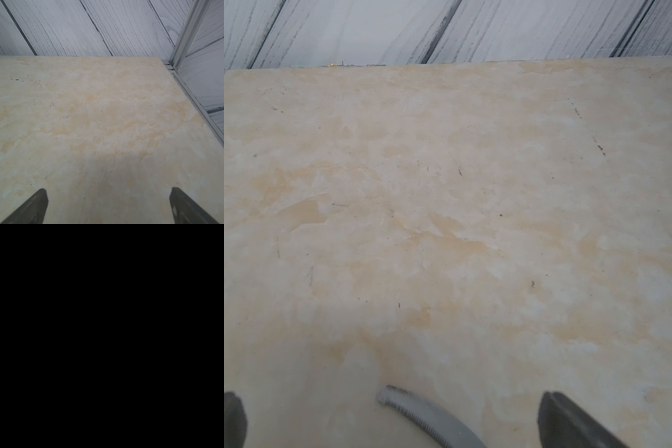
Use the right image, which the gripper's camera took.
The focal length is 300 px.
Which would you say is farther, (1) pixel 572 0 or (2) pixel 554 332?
(1) pixel 572 0

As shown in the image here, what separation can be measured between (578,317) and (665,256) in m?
0.081

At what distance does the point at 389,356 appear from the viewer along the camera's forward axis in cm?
16.4

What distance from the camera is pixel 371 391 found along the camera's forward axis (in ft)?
0.497

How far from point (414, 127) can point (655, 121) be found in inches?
8.82

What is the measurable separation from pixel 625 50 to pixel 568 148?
0.662ft

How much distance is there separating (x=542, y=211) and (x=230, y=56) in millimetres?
361

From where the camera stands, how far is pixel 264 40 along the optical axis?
305mm

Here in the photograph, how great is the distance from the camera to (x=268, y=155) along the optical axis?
0.248 m

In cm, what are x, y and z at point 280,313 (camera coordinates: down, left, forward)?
(5.2, 10.1, 16.7)

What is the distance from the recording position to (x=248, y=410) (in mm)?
134

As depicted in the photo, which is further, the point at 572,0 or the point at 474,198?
the point at 572,0

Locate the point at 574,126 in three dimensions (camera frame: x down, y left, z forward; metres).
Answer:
(-0.084, -0.113, 0.318)

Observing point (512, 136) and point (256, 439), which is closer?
point (256, 439)

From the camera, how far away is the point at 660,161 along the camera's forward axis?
29.7cm

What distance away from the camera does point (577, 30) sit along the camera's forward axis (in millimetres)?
382

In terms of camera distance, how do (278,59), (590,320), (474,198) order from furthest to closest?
1. (278,59)
2. (474,198)
3. (590,320)

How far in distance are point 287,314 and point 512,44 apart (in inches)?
14.21

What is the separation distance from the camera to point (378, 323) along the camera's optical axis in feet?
0.570

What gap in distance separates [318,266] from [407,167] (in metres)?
0.111

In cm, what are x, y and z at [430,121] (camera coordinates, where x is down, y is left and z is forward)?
(-9.3, 1.9, 30.3)

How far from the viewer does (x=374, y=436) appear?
14.0 cm

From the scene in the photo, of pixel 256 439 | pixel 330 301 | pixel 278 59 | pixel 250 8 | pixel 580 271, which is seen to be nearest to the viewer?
pixel 256 439
